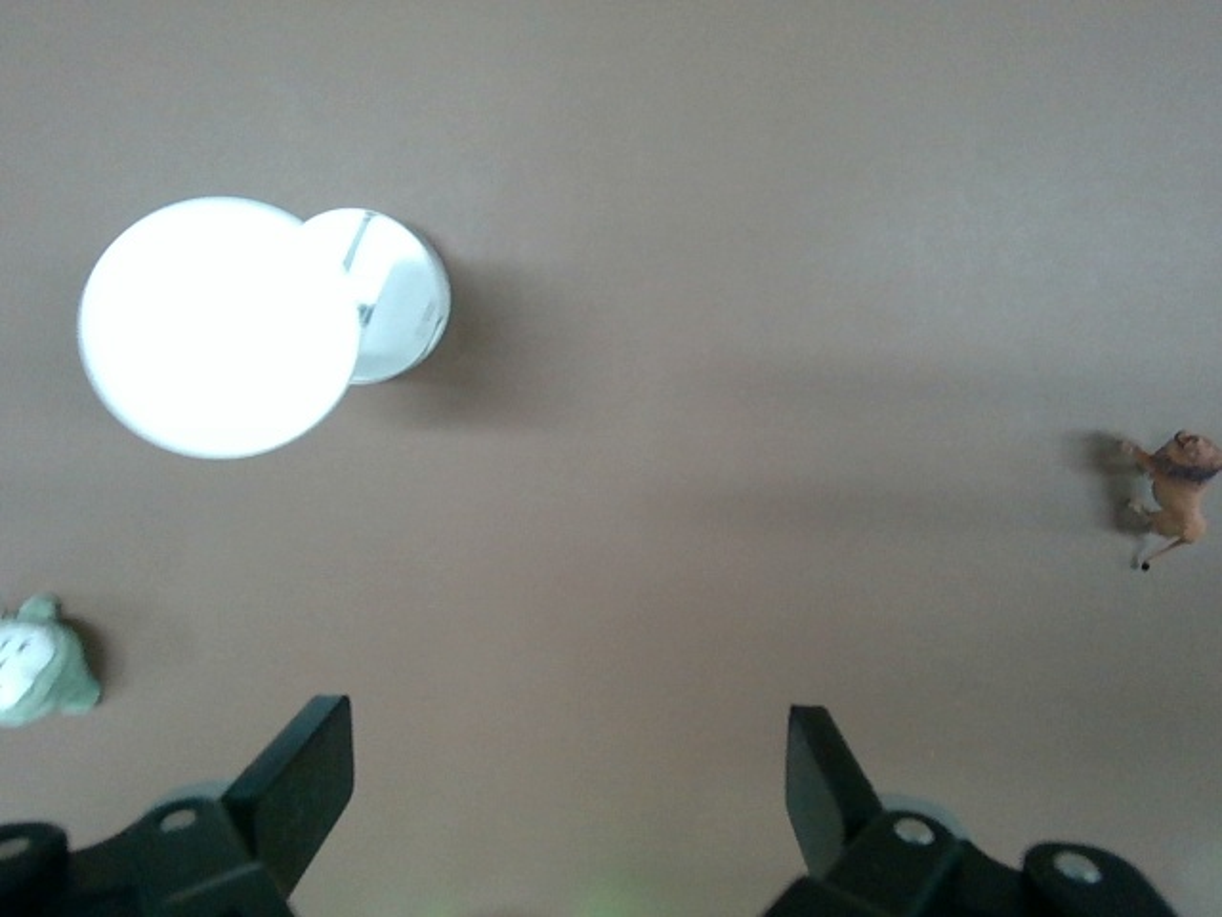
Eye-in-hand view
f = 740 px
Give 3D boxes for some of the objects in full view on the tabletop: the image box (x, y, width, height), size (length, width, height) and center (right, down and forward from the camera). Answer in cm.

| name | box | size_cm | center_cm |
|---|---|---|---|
| white round lamp | [78, 197, 373, 261] | [12.4, 11.4, 23.7] | [-17.3, -8.6, 43.4] |

